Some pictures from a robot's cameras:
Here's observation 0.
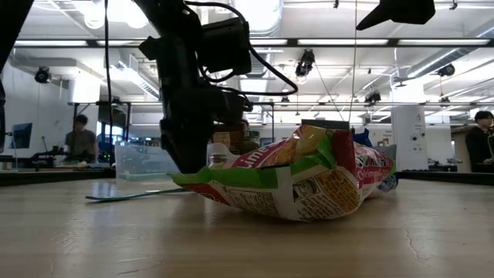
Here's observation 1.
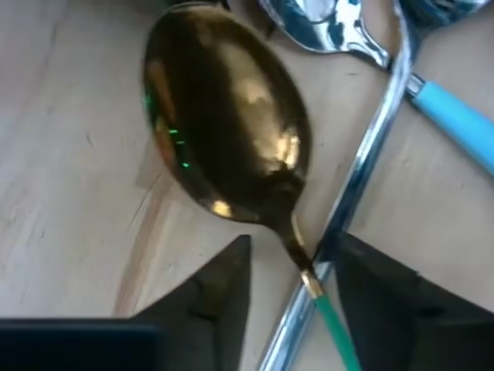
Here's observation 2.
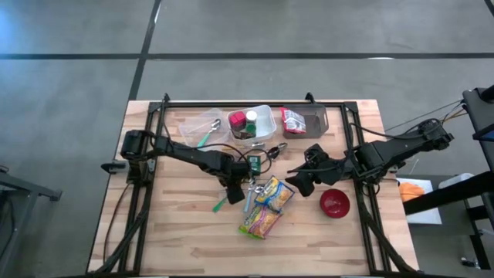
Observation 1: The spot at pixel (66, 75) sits 4 inches from the camera.
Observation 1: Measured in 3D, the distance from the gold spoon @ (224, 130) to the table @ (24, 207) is 3 inches.
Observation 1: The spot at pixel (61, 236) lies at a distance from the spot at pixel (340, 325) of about 4 inches.
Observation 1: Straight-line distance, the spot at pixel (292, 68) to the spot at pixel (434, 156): 2 inches.
